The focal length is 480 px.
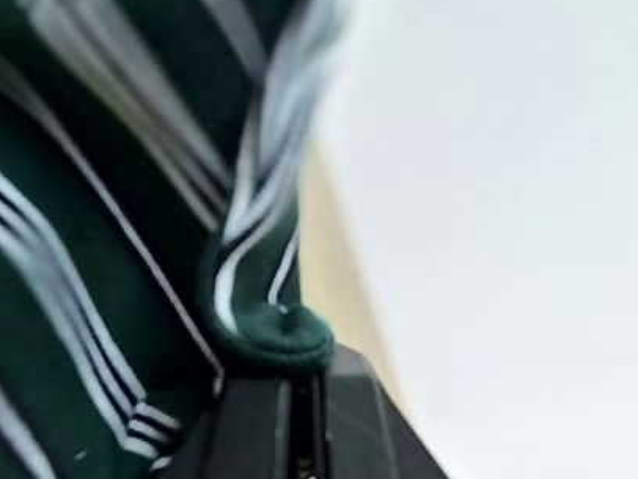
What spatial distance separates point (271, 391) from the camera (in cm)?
6.9

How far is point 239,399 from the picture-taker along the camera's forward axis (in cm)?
6.7

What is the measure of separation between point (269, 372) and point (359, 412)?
0.015 metres

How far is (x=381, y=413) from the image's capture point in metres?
0.068

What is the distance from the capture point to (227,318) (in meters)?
0.077

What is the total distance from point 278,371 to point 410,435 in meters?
0.022

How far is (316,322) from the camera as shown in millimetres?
81

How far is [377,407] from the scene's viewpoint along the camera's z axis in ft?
0.226

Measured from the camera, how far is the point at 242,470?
0.058 meters

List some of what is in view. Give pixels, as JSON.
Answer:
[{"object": "T-shirt", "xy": [30, 277]}]

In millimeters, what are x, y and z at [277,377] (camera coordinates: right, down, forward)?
(-6, 22, 73)

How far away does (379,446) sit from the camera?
0.207 feet

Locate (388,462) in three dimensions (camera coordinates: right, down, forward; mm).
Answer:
(9, 30, 61)
